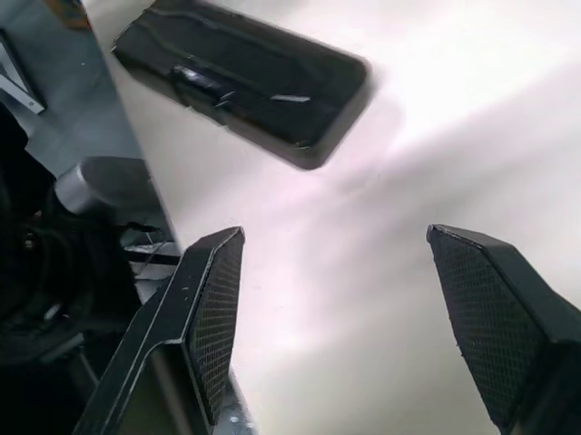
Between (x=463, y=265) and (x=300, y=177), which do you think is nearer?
(x=463, y=265)

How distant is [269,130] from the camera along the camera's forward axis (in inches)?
8.18

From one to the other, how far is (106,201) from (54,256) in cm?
9.4

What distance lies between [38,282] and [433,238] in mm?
363

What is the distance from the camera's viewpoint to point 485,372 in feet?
0.24

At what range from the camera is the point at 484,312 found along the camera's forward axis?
0.07 metres

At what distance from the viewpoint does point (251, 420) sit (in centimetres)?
17.0

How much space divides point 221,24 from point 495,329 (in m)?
0.25

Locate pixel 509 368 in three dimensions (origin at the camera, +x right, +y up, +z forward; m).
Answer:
(0.041, -0.028, 0.065)

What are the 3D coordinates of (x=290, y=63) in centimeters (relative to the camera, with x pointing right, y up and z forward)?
(0.3, 9.5, 22.1)

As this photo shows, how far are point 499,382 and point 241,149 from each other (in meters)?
0.20

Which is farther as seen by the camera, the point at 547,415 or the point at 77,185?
the point at 77,185

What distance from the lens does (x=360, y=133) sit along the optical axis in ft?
0.72

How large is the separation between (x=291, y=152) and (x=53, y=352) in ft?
1.05

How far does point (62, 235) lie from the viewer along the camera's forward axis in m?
0.38

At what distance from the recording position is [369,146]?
0.21 m

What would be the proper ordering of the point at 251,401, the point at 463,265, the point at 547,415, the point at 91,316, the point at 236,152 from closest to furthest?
1. the point at 547,415
2. the point at 463,265
3. the point at 251,401
4. the point at 236,152
5. the point at 91,316

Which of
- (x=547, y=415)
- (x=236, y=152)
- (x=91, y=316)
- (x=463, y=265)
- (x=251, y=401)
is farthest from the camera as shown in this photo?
(x=91, y=316)

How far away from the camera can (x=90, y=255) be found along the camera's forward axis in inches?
15.32

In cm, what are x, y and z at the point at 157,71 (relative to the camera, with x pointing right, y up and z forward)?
(-8.8, 10.0, 24.4)

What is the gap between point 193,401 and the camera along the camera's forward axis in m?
0.06

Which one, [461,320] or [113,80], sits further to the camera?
[113,80]

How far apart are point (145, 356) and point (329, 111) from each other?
0.18m
